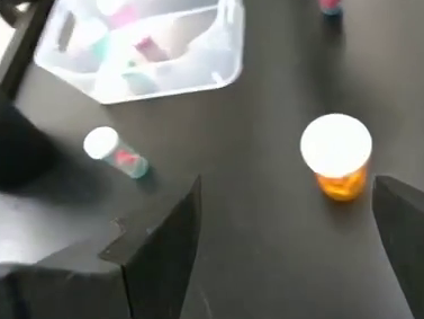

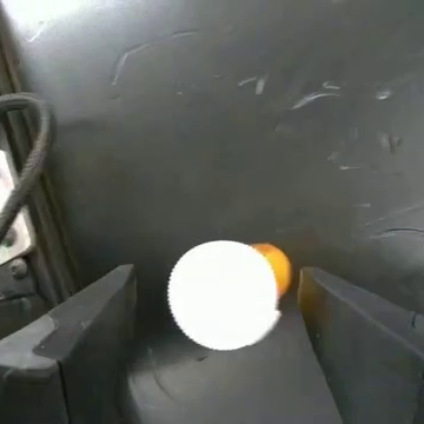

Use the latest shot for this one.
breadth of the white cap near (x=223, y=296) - 1.2 in
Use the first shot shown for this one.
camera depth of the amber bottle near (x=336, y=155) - 9.5 in
